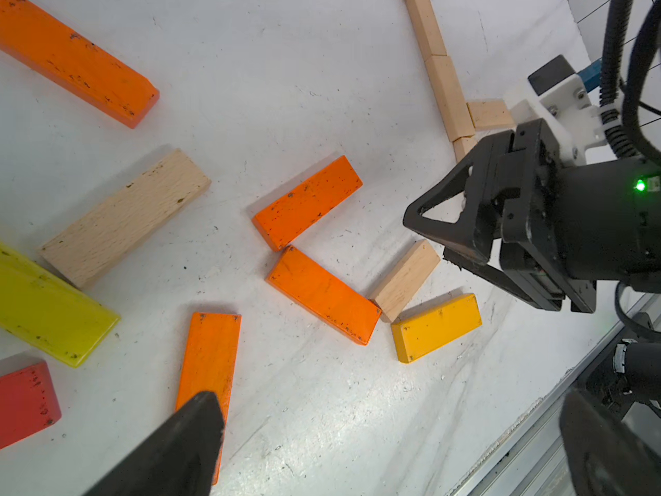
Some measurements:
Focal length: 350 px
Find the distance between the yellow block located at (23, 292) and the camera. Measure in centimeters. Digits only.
17.7
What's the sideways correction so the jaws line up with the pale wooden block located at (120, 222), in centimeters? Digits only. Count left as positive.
15.2
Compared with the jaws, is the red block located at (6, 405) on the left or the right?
left
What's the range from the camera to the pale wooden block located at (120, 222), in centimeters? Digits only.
20.5
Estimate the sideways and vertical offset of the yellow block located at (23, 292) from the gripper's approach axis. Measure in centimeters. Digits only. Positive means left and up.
18.1, -2.8
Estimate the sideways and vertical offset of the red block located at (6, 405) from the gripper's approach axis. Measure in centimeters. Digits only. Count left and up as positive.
17.8, -6.6
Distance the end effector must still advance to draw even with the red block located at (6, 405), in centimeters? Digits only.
4.7
